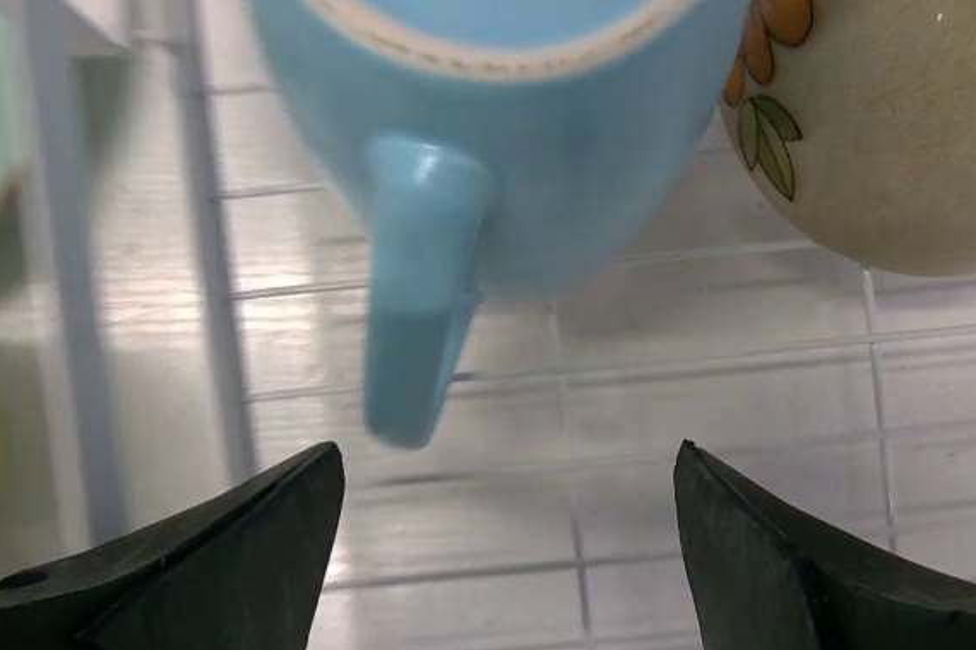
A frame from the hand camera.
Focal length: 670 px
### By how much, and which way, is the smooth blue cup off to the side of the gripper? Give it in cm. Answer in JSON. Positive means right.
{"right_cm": 0.3}

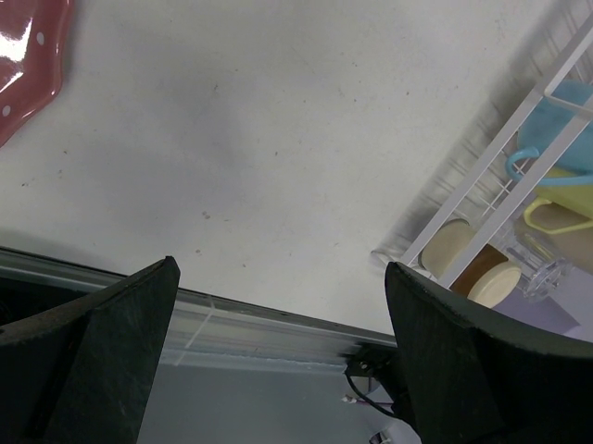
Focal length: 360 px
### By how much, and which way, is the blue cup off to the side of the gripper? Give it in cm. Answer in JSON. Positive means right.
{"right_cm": 25.2}

